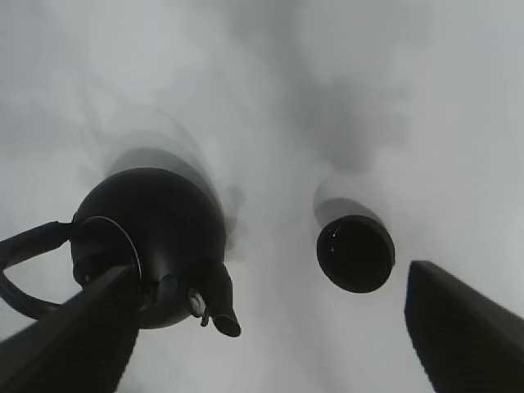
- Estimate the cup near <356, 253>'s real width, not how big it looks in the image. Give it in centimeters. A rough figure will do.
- 6 centimeters
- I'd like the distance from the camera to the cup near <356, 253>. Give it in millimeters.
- 312 millimeters
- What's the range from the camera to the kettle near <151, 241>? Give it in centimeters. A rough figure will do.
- 29 centimeters
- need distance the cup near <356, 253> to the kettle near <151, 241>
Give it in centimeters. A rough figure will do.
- 15 centimeters
